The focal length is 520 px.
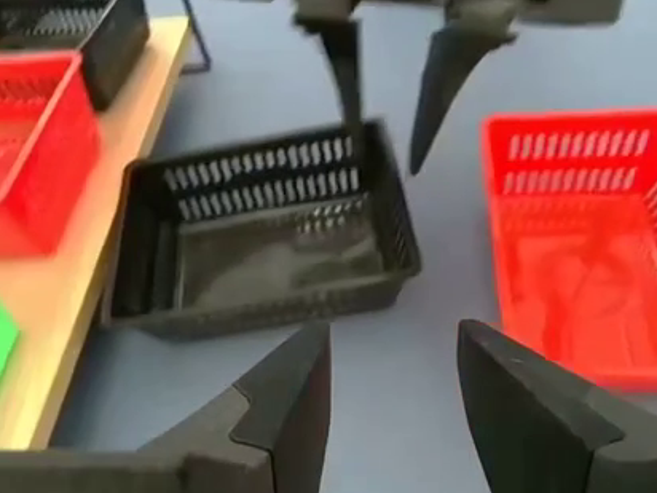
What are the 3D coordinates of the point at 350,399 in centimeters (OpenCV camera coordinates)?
(1.1, 7.8, 26.2)

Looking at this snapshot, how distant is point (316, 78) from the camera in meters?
0.424

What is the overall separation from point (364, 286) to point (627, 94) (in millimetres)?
263

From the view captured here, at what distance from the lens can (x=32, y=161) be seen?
10.19 inches

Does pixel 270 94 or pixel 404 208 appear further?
pixel 270 94

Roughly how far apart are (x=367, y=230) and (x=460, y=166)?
0.264 feet

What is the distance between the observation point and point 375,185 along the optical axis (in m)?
0.321

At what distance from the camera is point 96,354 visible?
29.7 centimetres

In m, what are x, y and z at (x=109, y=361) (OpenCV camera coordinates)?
(-0.124, 0.065, 0.294)

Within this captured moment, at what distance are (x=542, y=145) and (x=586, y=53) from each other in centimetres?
15.7

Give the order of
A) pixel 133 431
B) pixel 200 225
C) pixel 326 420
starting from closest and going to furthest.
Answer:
pixel 326 420 < pixel 133 431 < pixel 200 225

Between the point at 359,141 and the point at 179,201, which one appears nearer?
the point at 359,141

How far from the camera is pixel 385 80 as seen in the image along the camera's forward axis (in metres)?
0.411

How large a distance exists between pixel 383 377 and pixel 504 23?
6.97 inches

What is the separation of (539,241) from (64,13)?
15.10 inches

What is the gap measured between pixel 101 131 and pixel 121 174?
60 millimetres

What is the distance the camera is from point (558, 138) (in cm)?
29.3

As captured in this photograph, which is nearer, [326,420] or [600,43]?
[326,420]

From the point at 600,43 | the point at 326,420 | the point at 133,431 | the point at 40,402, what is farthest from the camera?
the point at 600,43

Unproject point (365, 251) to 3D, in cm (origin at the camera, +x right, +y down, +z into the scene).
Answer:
(2.3, 0.3, 31.6)

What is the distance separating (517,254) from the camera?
0.978 feet

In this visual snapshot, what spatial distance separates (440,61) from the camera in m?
0.230

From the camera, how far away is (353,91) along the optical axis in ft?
0.781
